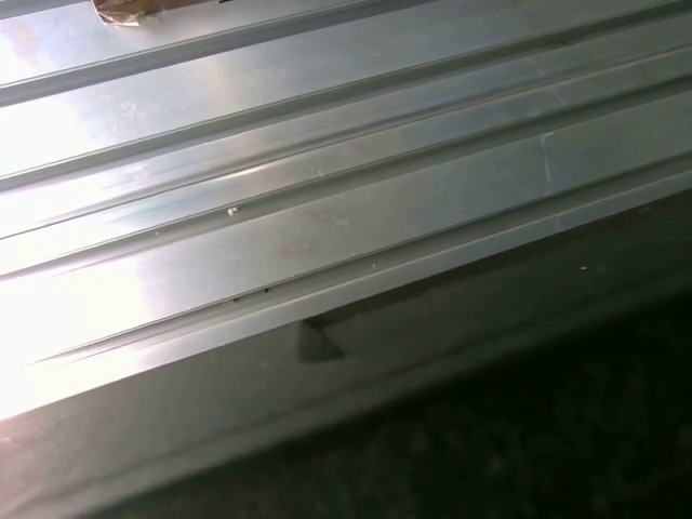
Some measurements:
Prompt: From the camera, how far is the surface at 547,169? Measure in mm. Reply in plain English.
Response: From the lens, the surface at 547,169 is about 220 millimeters away.

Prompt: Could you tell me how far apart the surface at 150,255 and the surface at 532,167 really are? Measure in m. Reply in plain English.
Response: The distance separating the surface at 150,255 and the surface at 532,167 is roughly 0.193 meters.

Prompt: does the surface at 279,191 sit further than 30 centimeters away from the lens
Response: No

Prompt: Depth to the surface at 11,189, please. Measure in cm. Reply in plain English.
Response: From the lens, the surface at 11,189 is about 18.6 centimeters away.

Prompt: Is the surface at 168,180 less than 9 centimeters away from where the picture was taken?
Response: No

